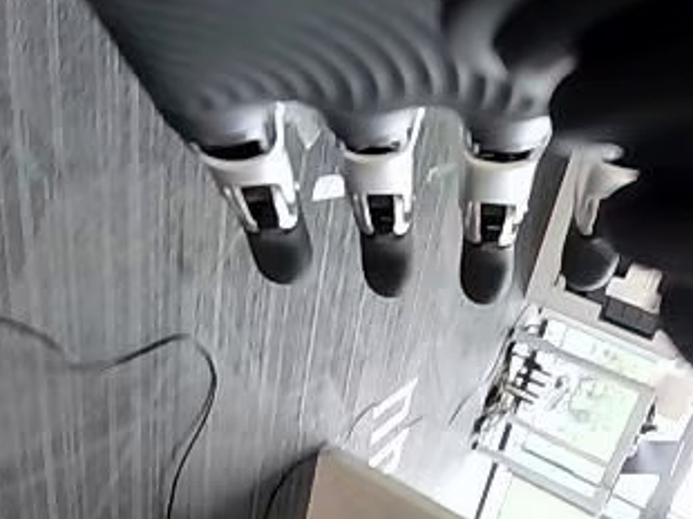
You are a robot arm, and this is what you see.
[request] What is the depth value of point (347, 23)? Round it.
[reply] 9 cm.
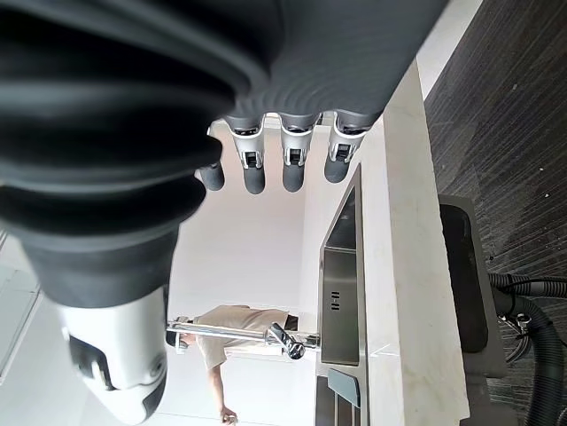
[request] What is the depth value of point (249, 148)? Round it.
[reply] 15 cm.
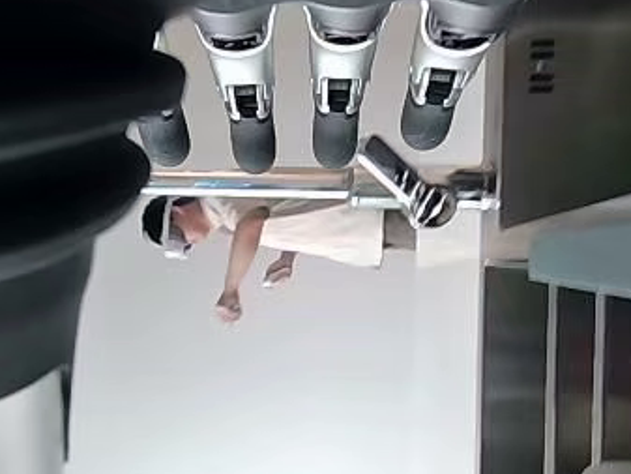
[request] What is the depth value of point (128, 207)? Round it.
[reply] 7 cm.
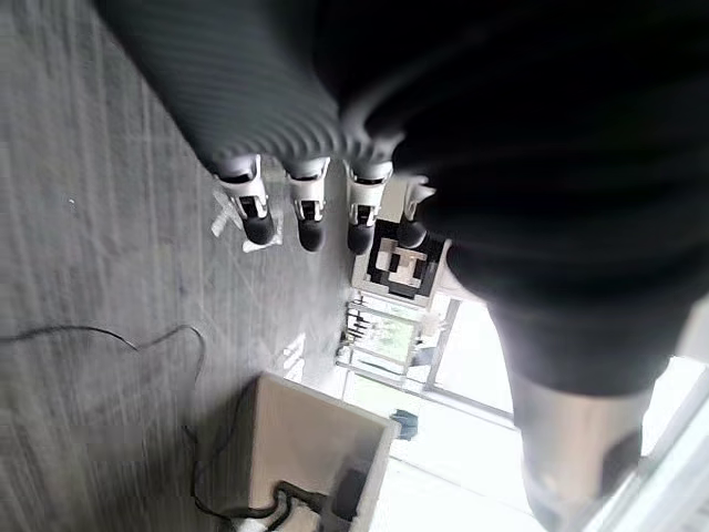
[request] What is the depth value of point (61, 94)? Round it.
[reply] 59 cm.
